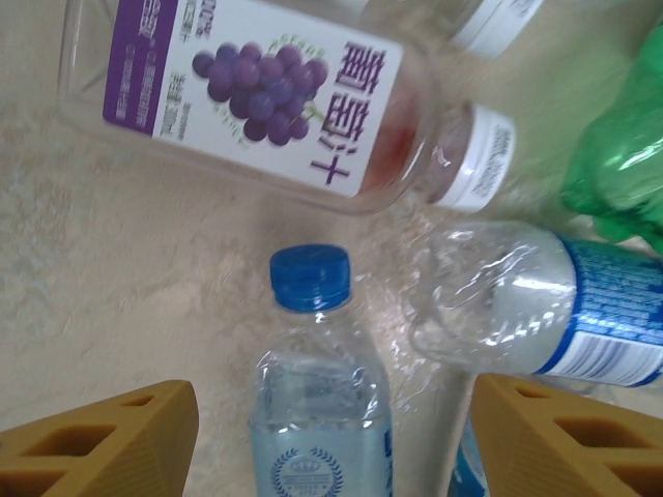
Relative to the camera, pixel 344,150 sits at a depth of fourteen centimetres.
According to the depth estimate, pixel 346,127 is fourteen centimetres from the camera.
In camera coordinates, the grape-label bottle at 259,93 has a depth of fourteen centimetres.
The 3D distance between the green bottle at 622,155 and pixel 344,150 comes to nine centimetres.
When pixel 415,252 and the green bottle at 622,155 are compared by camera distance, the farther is pixel 415,252.
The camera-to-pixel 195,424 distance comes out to nine centimetres.
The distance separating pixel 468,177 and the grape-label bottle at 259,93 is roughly eight centimetres.
